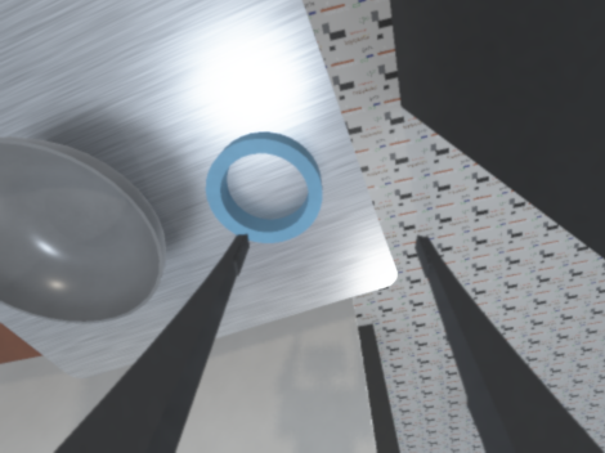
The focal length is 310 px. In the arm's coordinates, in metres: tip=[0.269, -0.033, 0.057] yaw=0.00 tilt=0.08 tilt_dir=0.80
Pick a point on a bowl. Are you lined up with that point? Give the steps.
Bowl: pixel (74, 236)
Going straight down, the gripper lands at: (324, 153)
Error right in the picture ~ -0.246 m
Error up in the picture ~ -0.079 m
Picture right, in the arm's axes = (cos(yaw), sin(yaw)) = (cos(0.00), sin(0.00)) = (1.000, 0.000)
Picture up, in the arm's axes = (-sin(yaw), cos(yaw)) = (0.000, 1.000)
Move = error right * picture right + error up * picture up = -0.246 * (1.000, 0.000) + (-0.079) * (0.000, 1.000) = (-0.246, -0.079) m
New position = tip + move = (0.269, -0.033) + (-0.246, -0.079) = (0.023, -0.112) m
Length of the move = sqrt((-0.246)**2 + (-0.079)**2) = 0.258 m
Lined up (within 0.02 m)? 0.258 >= 0.02, so no
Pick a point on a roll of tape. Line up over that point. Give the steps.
Roll of tape: pixel (247, 220)
Going straight down, the gripper lands at: (324, 153)
Error right in the picture ~ -0.073 m
Error up in the picture ~ -0.061 m
Picture right, in the arm's axes = (cos(yaw), sin(yaw)) = (cos(0.00), sin(0.00)) = (1.000, 0.000)
Picture up, in the arm's axes = (-sin(yaw), cos(yaw)) = (0.000, 1.000)
Move = error right * picture right + error up * picture up = -0.073 * (1.000, 0.000) + (-0.061) * (0.000, 1.000) = (-0.073, -0.061) m
New position = tip + move = (0.269, -0.033) + (-0.073, -0.061) = (0.196, -0.094) m
Length of the move = sqrt((-0.073)**2 + (-0.061)**2) = 0.095 m
Lined up to begin with (within 0.02 m)? 0.095 >= 0.02, so no
